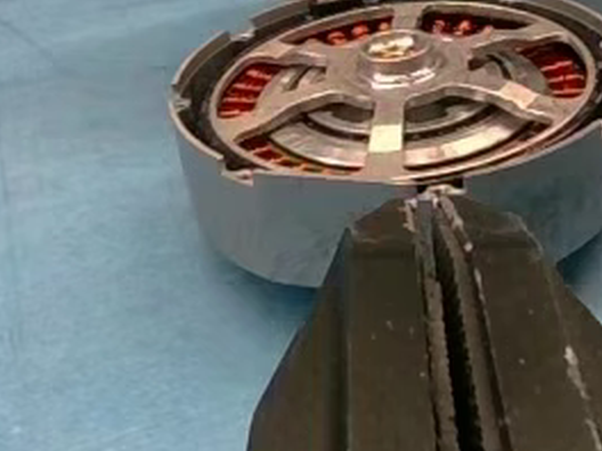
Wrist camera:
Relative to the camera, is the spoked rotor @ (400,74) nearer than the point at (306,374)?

no

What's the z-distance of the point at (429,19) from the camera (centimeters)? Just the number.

22

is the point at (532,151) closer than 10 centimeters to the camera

no

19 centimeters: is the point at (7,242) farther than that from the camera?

yes

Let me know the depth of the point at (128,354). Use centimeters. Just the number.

21

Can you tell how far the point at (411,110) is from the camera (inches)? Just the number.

8

